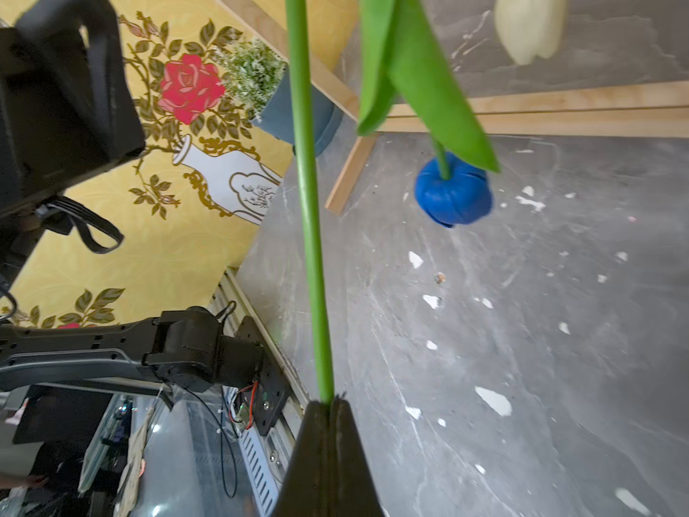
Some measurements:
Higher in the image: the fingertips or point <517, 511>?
the fingertips

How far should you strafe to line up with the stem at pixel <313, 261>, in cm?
left by 0.3

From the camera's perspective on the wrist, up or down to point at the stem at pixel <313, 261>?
up

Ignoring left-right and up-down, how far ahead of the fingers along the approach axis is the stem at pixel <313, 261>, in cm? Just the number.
1.1

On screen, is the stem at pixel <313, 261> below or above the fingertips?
above

